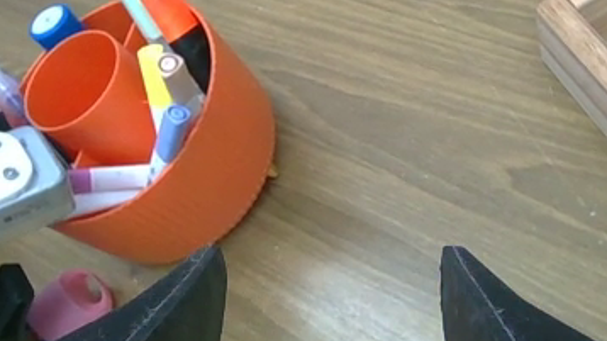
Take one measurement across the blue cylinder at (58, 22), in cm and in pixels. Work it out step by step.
True span ≈ 2.8 cm
Edges: (32, 39), (74, 13)
Apparent span = √((74 − 32)² + (39 − 13)²) = 49 px
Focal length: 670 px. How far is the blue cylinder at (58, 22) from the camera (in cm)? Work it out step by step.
Depth = focal length × true span ÷ apparent span = 670 × 2.8 ÷ 49 = 38.3 cm
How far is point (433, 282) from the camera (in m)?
0.37
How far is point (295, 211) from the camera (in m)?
0.42
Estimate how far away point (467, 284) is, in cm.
11.8
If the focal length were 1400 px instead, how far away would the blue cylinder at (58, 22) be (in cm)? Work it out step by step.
Depth = focal length × true span ÷ apparent span = 1400 × 2.8 ÷ 49 = 80.0 cm
